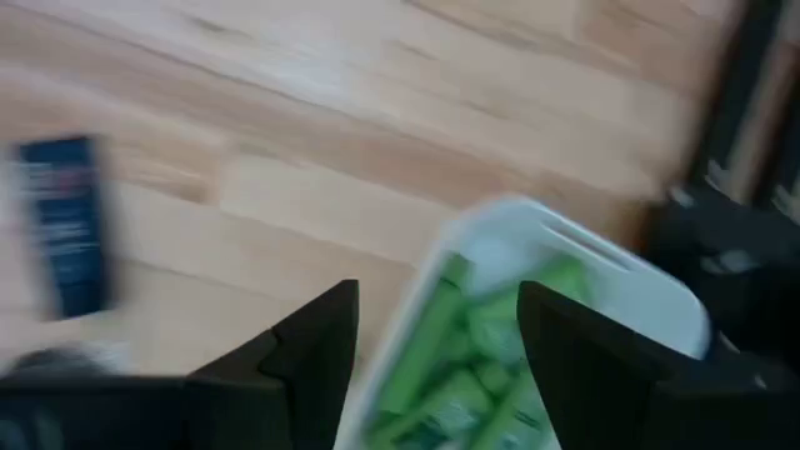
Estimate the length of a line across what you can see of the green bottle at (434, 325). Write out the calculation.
Physical size ≈ 10.5 cm
Opposite edges: (390, 413), (468, 262)
Size in pixels = √((468 - 390)² + (413 - 262)²) = 170 px
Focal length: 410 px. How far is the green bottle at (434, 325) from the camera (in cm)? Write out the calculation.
Distance from the camera = focal length · physical size / size in pixels = 410 · 10.5 / 170 = 25.3 cm
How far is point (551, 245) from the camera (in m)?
0.270
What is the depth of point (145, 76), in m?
0.234
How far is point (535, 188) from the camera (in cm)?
26.6
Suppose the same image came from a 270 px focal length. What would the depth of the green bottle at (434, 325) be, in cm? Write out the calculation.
Distance from the camera = focal length · physical size / size in pixels = 270 · 10.5 / 170 = 16.7 cm
